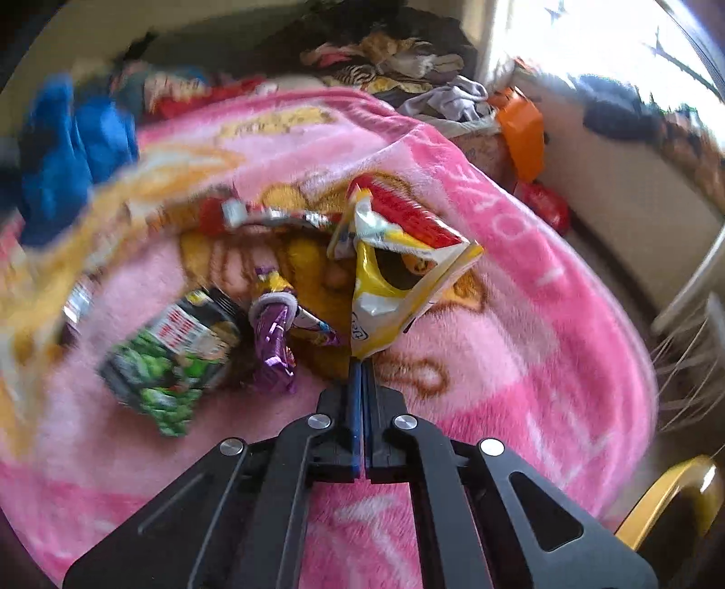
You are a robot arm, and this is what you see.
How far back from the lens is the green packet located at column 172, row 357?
10.3 cm
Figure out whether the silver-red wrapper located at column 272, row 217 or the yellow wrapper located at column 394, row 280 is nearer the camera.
the yellow wrapper
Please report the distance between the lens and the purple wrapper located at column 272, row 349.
9.7 cm
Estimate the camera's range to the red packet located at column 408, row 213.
14.3 cm
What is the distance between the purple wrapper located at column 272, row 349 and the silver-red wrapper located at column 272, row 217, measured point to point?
10.8 cm
